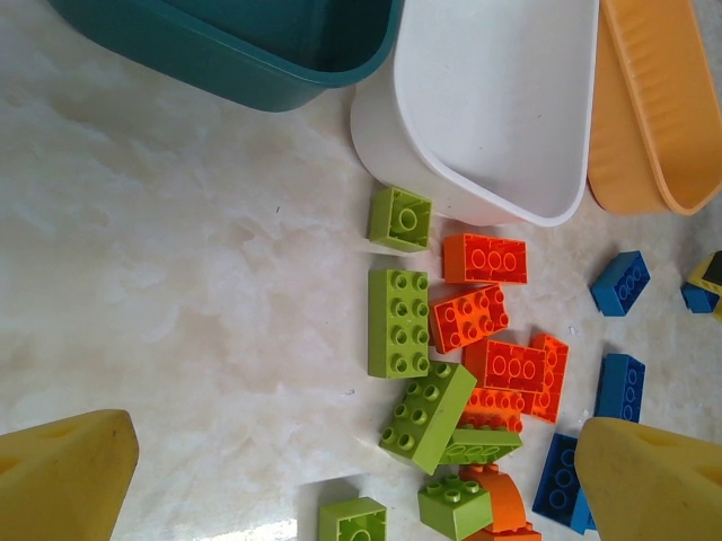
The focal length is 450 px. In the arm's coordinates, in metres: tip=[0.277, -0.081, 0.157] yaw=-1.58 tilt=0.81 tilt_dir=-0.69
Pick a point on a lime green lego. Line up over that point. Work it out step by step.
Lime green lego: pixel (426, 416)
Where the gripper would land: (189, 380)
Error right in the picture: about 0.126 m
Error up in the picture: about -0.024 m
Picture right, in the arm's axes = (cos(yaw), sin(yaw)) = (cos(-1.58), sin(-1.58)) = (-0.009, -1.000)
Picture up, in the arm's axes = (-sin(yaw), cos(yaw)) = (1.000, -0.009)
Move = error right * picture right + error up * picture up = 0.126 * (-0.009, -1.000) + (-0.024) * (1.000, -0.009) = (-0.025, -0.126) m
Target = tip + move = (0.277, -0.081) + (-0.025, -0.126) = (0.252, -0.207) m
Distance to move = sqrt((-0.025)^2 + (-0.126)^2) = 0.128 m
Lined up before the move (within 0.02 m)? 0.128 >= 0.02, so no
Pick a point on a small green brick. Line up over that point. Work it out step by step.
Small green brick: pixel (397, 292)
Where the gripper would land: (189, 380)
Error right in the picture: about 0.111 m
Error up in the picture: about 0.048 m
Picture right, in the arm's axes = (cos(yaw), sin(yaw)) = (cos(-1.58), sin(-1.58)) = (-0.009, -1.000)
Picture up, in the arm's axes = (-sin(yaw), cos(yaw)) = (1.000, -0.009)
Move = error right * picture right + error up * picture up = 0.111 * (-0.009, -1.000) + 0.048 * (1.000, -0.009) = (0.047, -0.111) m
Target = tip + move = (0.277, -0.081) + (0.047, -0.111) = (0.324, -0.192) m
Distance to move = sqrt(0.047^2 + (-0.111)^2) = 0.121 m
Lined up before the move (within 0.02 m)? 0.121 >= 0.02, so no
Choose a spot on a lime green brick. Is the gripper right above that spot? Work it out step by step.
Lime green brick: pixel (354, 519)
Where the gripper would land: (189, 380)
Error right in the picture: about 0.086 m
Error up in the picture: about -0.075 m
Picture right, in the arm's axes = (cos(yaw), sin(yaw)) = (cos(-1.58), sin(-1.58)) = (-0.009, -1.000)
Picture up, in the arm's axes = (-sin(yaw), cos(yaw)) = (1.000, -0.009)
Move = error right * picture right + error up * picture up = 0.086 * (-0.009, -1.000) + (-0.075) * (1.000, -0.009) = (-0.076, -0.085) m
Target = tip + move = (0.277, -0.081) + (-0.076, -0.085) = (0.201, -0.166) m
Distance to move = sqrt((-0.076)^2 + (-0.085)^2) = 0.114 m
Lined up (within 0.02 m)? 0.114 >= 0.02, so no
